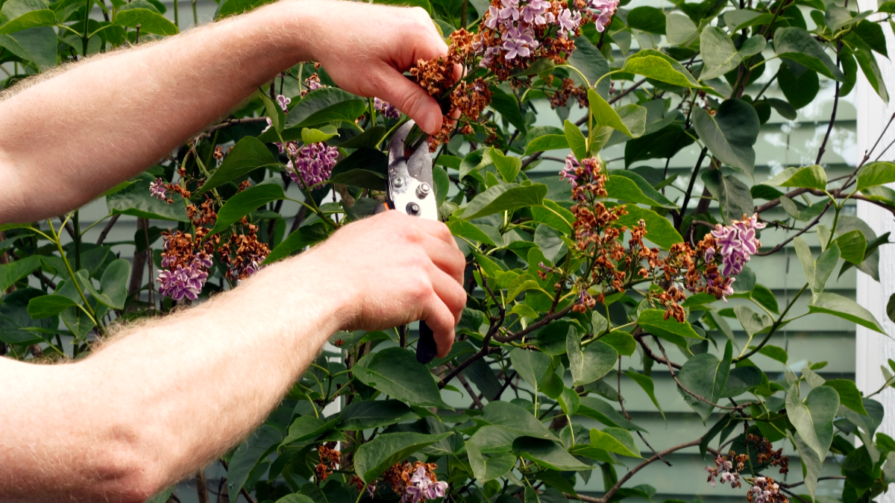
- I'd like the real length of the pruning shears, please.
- I make the pruning shears about 190 mm.
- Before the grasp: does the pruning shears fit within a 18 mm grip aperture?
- no
